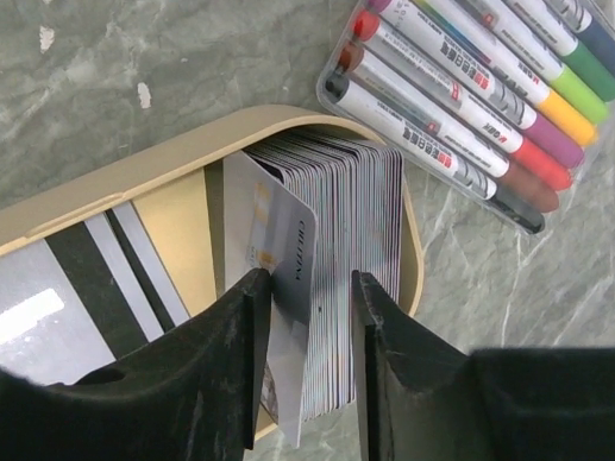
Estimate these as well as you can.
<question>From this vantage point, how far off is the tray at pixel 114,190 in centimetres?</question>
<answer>14.0</answer>
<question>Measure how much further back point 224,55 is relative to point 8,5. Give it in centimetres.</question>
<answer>2.9</answer>
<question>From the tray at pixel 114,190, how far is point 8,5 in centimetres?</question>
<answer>6.4</answer>
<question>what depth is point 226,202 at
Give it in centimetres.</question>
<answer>17.0</answer>
